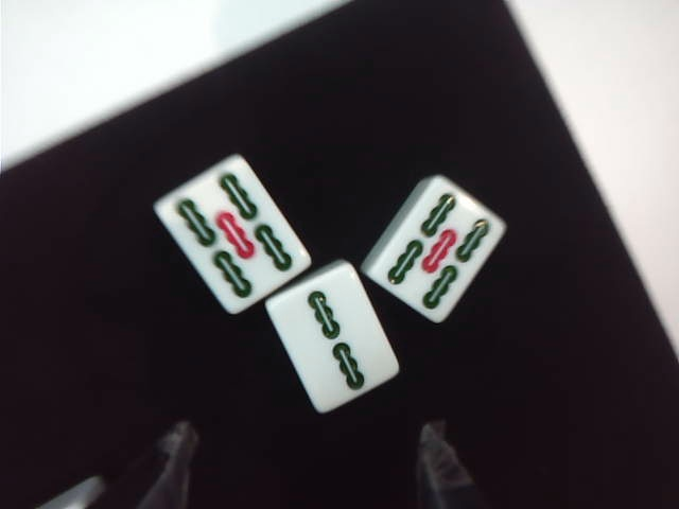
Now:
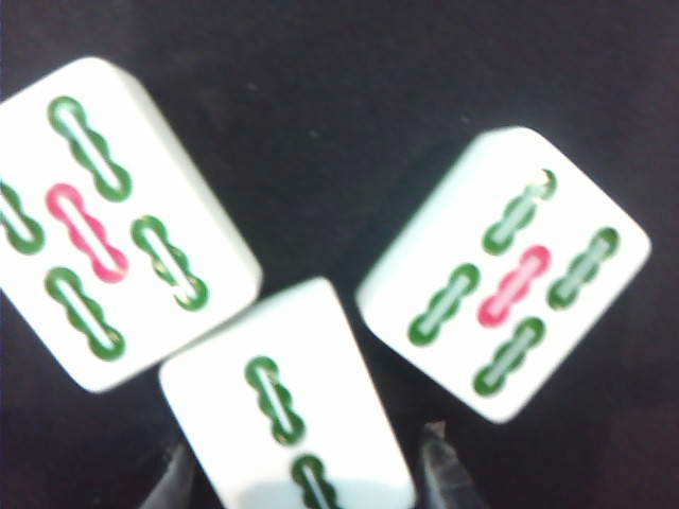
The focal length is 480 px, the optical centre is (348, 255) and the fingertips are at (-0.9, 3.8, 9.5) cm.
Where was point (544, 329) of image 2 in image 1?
[456, 272]
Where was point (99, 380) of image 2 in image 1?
[236, 306]
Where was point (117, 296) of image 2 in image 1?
[248, 264]
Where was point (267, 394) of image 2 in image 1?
[320, 311]
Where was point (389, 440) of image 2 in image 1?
[382, 334]
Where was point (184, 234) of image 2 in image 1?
[280, 233]
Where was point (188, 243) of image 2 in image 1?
[282, 237]
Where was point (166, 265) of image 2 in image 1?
[271, 248]
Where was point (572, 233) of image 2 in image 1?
[465, 223]
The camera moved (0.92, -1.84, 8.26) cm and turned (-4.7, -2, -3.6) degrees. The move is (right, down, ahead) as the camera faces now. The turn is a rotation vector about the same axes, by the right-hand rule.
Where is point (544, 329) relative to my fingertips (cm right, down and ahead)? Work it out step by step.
Match in image 1: (456, 272)
Lens distortion: small
With the camera's turn undone = (456, 272) rotated by (4.7, 2, 3.6) degrees = (474, 240)
Parallax in y = 240 - 329 = -89 px
Pixels from centre = 240 - 255 = -15 px
Depth = (focal length * move down - pixels from centre * move ahead) / parallax = (480 * (-1.84) - (-15) * 8.26) / (-89) = (-883.2 - (-123.9)) / (-89) = -759.3 / (-89) = 8.5 cm
Right of the camera = (x - centre x) * depth / focal length = (544 - 348) * 8.5 / 480 = 3.5 cm
Down from the camera = (y - centre y) * depth / focal length = (329 - 255) * 8.5 / 480 = 1.3 cm
From the fingertips = (right, down, depth) - fingertips = (3.5, 1.3, 8.5) - (-0.9, 3.8, 9.5) = (4.4, -2.5, -1.0) cm
Between the fingers? no
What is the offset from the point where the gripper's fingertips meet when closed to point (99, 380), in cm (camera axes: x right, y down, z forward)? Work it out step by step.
Match in image 1: (236, 306)
Lens distortion: small
With the camera's turn undone = (236, 306) rotated by (4.7, 2, 3.6) degrees = (252, 260)
Parallax in x = 252 - 99 = 153 px
Pixels from centre = 252 - 348 = -96 px
Depth = (focal length * move right - pixels from centre * move ahead) / parallax = (480 * 0.92 - (-96) * 8.26) / 153 = (441.6 - (-792.96)) / 153 = 1234.56 / 153 = 8.1 cm
Right of the camera = (x - centre x) * depth / focal length = (99 - 348) * 8.1 / 480 = -4.2 cm
Down from the camera = (y - centre y) * depth / focal length = (380 - 255) * 8.1 / 480 = 2.1 cm
From the fingertips = (right, down, depth) - fingertips = (-4.2, 2.1, 8.1) - (-0.9, 3.8, 9.5) = (-3.3, -1.7, -1.4) cm
Between the fingers? no
